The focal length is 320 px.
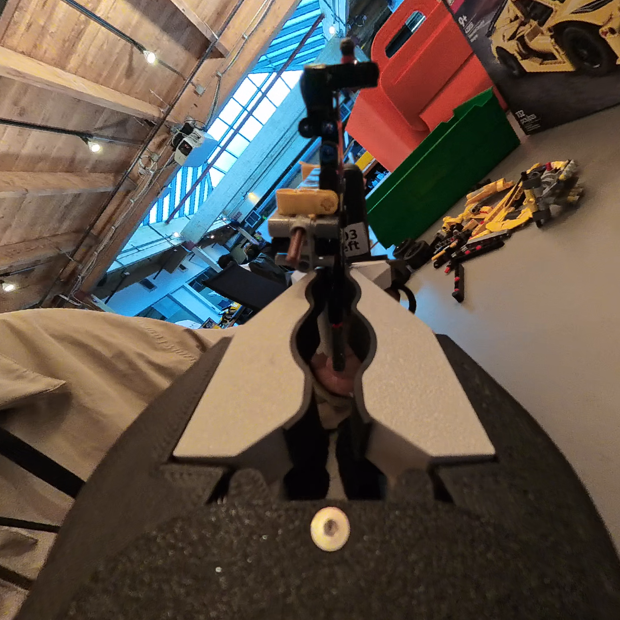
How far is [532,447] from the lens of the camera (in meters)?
0.062

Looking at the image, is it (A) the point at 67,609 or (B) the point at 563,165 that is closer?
(A) the point at 67,609

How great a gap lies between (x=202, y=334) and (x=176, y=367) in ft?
0.223

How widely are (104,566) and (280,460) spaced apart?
3.2 cm

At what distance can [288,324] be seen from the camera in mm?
100

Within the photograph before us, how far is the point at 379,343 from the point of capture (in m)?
0.091

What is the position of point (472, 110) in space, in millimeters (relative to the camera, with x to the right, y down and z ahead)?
(261, -318, 489)

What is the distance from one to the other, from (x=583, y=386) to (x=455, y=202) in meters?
0.470

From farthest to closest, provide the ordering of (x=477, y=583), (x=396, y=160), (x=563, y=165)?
(x=396, y=160), (x=563, y=165), (x=477, y=583)

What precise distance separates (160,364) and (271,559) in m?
0.411

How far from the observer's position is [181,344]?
0.452 metres

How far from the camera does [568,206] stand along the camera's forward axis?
29.5 cm

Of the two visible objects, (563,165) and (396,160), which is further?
(396,160)

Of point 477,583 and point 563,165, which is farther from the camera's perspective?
point 563,165

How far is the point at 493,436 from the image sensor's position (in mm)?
64

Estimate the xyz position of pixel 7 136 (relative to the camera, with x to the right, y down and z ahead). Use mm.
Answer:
(-2899, -1685, 3367)

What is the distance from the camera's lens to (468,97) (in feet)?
2.196

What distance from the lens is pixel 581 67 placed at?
349 mm

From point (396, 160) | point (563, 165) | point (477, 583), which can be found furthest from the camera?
point (396, 160)

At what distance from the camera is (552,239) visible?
0.281 metres

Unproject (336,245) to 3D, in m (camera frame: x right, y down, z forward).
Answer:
(0.011, -0.026, 0.126)

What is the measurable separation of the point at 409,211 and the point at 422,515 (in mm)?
584

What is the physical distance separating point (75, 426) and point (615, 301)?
0.474 metres
